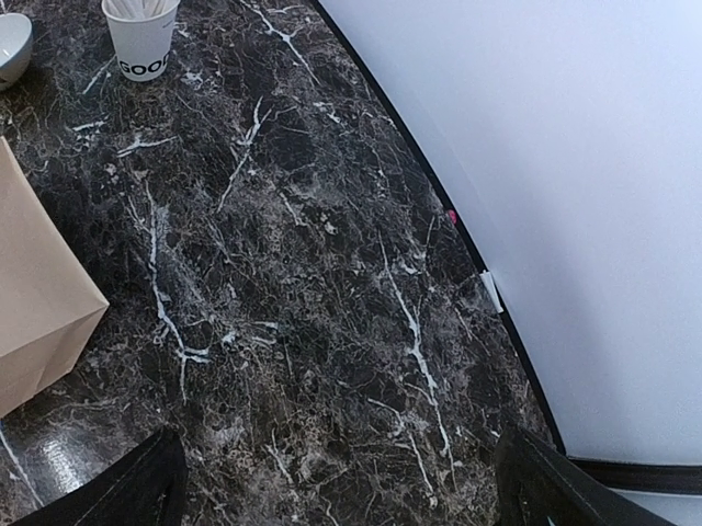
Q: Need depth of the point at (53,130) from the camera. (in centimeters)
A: The point at (53,130) sits 32.8 cm from the camera.
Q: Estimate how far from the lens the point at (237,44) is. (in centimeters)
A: The point at (237,44) is at a depth of 45.0 cm.
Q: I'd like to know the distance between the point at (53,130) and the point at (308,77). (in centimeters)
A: The distance of the point at (53,130) from the point at (308,77) is about 34.0 cm.
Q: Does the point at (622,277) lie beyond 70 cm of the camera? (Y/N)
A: N.
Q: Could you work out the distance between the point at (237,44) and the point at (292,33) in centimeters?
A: The direct distance between the point at (237,44) and the point at (292,33) works out to 9.2 cm.
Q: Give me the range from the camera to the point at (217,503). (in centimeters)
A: The camera is separated from the point at (217,503) by 29.7 cm.
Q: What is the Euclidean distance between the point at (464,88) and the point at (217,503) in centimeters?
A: Measured in 3D, the distance from the point at (464,88) to the point at (217,503) is 54.3 cm.
